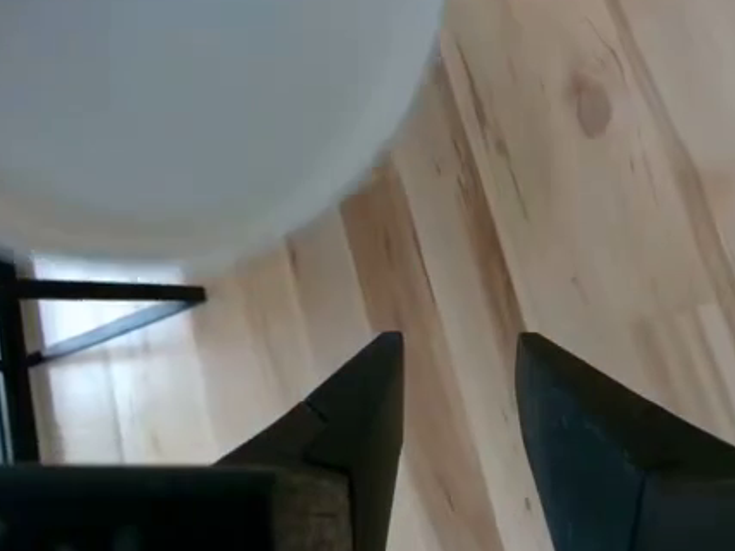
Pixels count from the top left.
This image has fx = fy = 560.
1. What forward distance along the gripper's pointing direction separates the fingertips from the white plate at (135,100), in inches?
3.4 in
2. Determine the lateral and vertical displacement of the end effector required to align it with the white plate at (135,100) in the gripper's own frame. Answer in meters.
Left by 0.100 m, then up by 0.043 m
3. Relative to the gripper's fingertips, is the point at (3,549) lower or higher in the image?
Lower
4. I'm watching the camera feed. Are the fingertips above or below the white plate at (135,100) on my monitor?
Below
